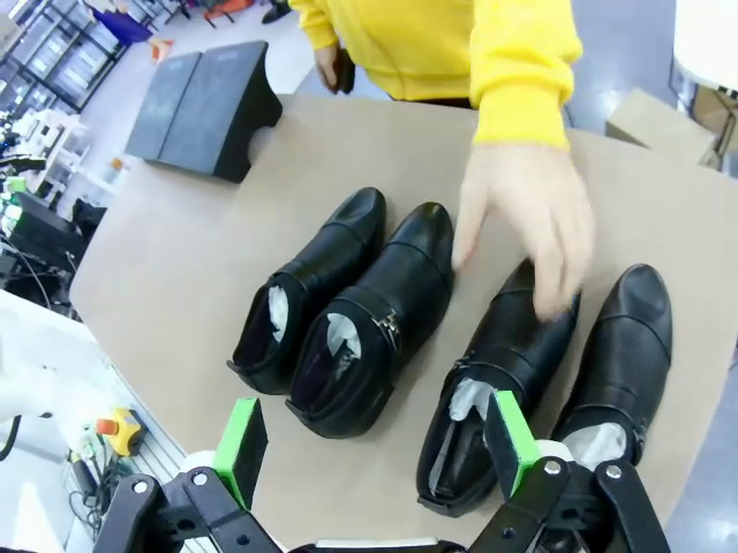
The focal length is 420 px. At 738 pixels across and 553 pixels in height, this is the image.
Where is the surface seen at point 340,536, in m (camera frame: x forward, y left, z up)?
(0.397, 0.031, -0.271)

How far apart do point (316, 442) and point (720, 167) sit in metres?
1.420

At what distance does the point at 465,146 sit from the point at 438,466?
37.7 centimetres

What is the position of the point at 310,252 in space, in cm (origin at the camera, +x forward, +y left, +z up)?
(46.2, 6.5, 3.7)

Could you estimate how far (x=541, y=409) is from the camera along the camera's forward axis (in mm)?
361

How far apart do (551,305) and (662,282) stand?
0.447 feet

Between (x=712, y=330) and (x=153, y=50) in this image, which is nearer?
(x=712, y=330)

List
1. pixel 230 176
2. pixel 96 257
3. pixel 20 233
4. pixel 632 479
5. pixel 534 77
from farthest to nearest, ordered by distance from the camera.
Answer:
pixel 20 233, pixel 96 257, pixel 230 176, pixel 534 77, pixel 632 479

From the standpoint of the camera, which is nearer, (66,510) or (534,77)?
(534,77)

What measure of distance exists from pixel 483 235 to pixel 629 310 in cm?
18.3

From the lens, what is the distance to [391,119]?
1.884ft

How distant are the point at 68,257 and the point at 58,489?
5.622 ft

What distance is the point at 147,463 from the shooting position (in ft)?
2.426

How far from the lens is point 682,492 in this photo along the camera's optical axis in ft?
0.882

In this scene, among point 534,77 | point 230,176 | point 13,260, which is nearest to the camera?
point 534,77

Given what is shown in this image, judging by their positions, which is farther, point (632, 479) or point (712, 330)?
point (712, 330)

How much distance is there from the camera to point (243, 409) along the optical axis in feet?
0.411

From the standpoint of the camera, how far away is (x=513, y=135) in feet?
0.973

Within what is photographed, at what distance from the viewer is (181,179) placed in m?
0.775

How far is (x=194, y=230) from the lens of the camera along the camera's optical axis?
687 mm

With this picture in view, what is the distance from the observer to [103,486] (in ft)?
2.405

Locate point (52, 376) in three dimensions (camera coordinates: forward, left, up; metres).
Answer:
(0.716, 0.693, -0.198)

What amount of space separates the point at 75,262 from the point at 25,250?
41.5 centimetres
